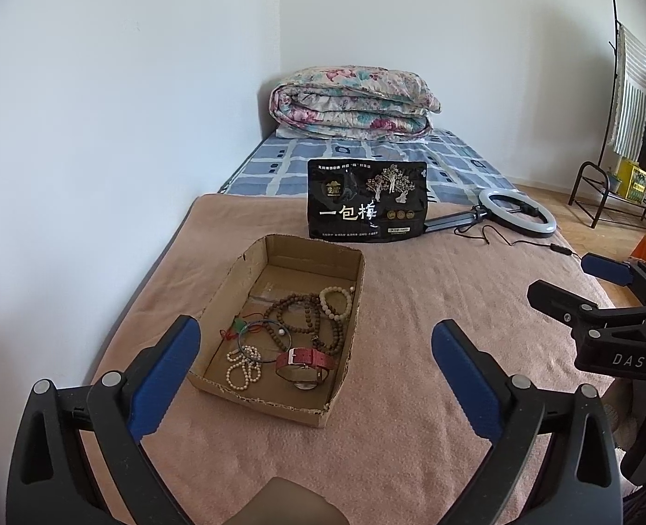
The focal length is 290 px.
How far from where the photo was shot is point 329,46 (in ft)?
4.130

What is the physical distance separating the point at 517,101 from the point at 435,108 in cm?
91.1

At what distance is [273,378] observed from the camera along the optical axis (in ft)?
1.054

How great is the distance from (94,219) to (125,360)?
8.25 inches

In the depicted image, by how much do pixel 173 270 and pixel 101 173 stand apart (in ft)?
0.703

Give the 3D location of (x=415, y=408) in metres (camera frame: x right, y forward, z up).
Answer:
(0.110, 0.293, -0.174)

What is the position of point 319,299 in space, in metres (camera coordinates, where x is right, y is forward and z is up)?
(-0.005, 0.409, -0.053)

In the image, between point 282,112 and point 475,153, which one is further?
point 475,153

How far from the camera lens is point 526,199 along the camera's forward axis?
712 millimetres

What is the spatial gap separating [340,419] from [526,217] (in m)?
0.712

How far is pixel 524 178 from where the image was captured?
1.659 metres

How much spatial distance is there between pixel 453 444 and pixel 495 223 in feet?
1.815

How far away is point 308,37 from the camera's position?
122.5cm

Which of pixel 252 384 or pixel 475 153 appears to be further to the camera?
pixel 475 153

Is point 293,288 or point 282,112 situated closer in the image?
point 293,288

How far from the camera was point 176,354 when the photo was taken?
0.290 ft

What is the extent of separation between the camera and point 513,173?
1652 mm

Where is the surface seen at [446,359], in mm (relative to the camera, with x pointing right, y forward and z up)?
(43, 89, -34)

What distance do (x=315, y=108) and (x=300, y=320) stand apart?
98.5 cm

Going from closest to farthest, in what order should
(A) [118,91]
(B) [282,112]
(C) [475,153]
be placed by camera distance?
(A) [118,91], (B) [282,112], (C) [475,153]

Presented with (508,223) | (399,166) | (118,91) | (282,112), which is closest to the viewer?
(118,91)

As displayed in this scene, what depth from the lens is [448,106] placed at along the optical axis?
4.690ft

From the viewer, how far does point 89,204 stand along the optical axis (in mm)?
301
